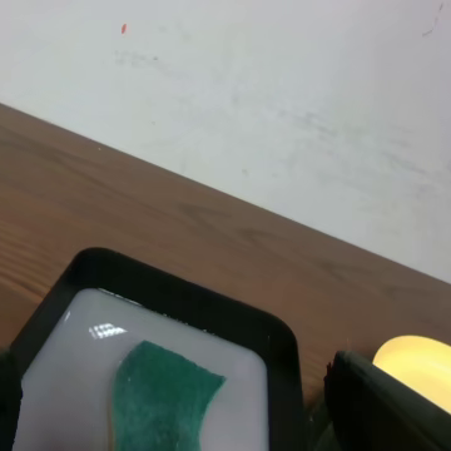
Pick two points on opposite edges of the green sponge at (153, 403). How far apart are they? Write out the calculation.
Physical size ≈ 5.7 cm
Edge pixels: (113, 389), (201, 421)
Size in pixels = √((201 − 113)² + (421 − 389)²) = 94 px
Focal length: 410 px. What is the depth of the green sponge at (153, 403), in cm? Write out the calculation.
Depth = focal length × physical size / size in pixels = 410 × 5.7 / 94 = 24.9 cm
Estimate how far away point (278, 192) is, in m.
0.596
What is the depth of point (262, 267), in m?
0.476
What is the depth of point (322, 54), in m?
0.498
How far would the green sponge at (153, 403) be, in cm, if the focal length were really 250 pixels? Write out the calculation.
Depth = focal length × physical size / size in pixels = 250 × 5.7 / 94 = 15.2 cm
